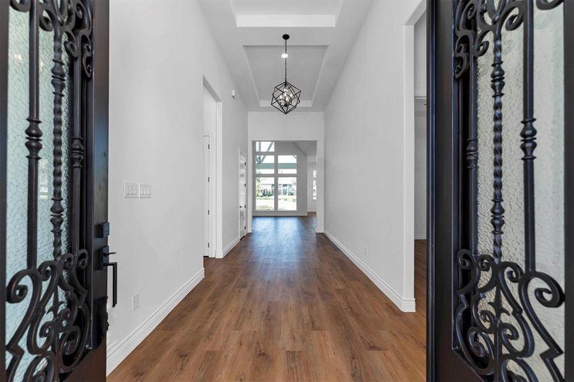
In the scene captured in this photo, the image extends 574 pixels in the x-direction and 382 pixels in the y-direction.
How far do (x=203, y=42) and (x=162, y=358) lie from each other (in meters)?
3.36

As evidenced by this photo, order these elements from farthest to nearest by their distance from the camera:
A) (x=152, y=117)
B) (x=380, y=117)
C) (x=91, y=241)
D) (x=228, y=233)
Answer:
(x=228, y=233) → (x=380, y=117) → (x=152, y=117) → (x=91, y=241)

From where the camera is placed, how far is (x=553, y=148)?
2.12 ft

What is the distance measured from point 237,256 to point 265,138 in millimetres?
3601

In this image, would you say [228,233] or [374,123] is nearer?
[374,123]

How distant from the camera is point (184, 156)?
2.78 metres

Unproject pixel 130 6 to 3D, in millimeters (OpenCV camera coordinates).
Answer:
(-1071, -1260, 1830)

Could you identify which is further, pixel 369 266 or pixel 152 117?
pixel 369 266

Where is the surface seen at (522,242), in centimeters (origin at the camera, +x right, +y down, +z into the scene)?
(64, 14, 73)

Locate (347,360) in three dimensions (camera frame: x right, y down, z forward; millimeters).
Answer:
(387, 1085, 1711)

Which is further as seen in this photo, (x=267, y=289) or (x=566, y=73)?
(x=267, y=289)

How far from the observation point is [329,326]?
6.98ft

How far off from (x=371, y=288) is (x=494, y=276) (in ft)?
7.89

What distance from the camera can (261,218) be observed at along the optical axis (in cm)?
1193

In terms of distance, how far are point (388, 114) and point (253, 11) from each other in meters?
2.24

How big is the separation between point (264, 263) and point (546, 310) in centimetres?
361

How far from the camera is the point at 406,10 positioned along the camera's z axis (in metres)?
2.37

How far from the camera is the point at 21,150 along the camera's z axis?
78cm

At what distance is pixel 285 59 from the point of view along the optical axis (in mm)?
4621

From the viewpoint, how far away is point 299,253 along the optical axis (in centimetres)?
479

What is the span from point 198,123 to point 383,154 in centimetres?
216

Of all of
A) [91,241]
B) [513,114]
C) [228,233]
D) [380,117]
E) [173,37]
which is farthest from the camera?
[228,233]

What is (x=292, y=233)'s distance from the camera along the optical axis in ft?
23.6
